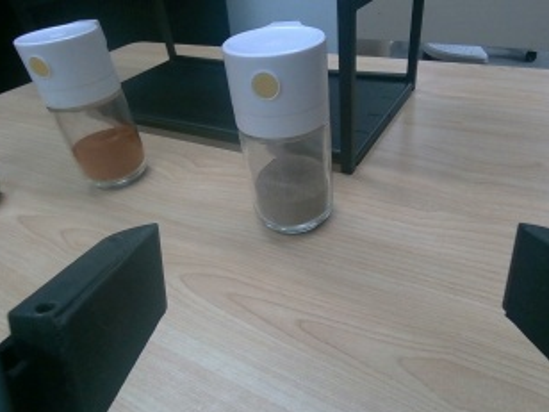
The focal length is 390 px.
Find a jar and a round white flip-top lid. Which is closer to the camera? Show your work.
Jar: at (277, 54), depth ~ 23.4 cm
Round white flip-top lid: at (63, 52), depth ~ 30.6 cm
Compare the depths: 23.4 < 30.6
Closer: jar
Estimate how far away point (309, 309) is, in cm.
25.7
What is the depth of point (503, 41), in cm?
153.2
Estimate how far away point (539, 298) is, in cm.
8.8
